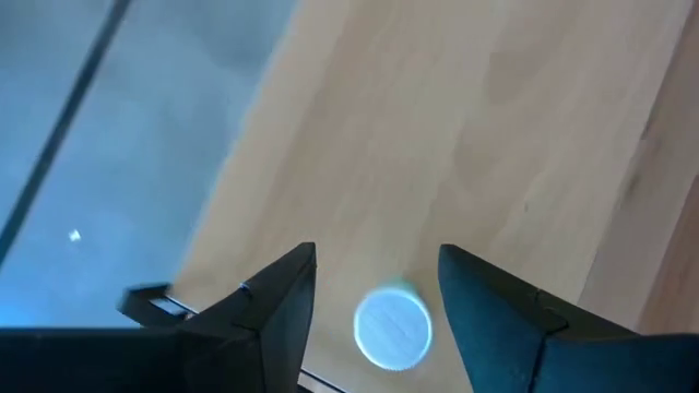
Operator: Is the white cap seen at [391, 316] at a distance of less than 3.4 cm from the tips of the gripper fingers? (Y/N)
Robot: Y
